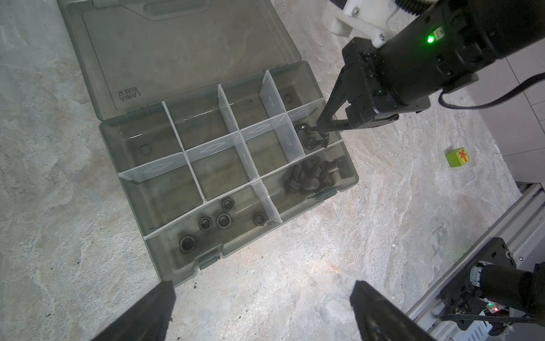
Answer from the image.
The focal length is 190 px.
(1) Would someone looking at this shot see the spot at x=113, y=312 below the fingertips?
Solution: Yes.
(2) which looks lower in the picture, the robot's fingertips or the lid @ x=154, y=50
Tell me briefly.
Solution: In the picture, the robot's fingertips appear lower than the lid @ x=154, y=50.
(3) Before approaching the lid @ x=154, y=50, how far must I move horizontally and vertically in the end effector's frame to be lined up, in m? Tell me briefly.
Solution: Move 0.168m to the left and 0.120m up.
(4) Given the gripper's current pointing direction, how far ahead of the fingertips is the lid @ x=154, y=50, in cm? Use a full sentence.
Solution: In the gripper's forward direction, the gap from the tips to the lid @ x=154, y=50 measures 27.8cm.
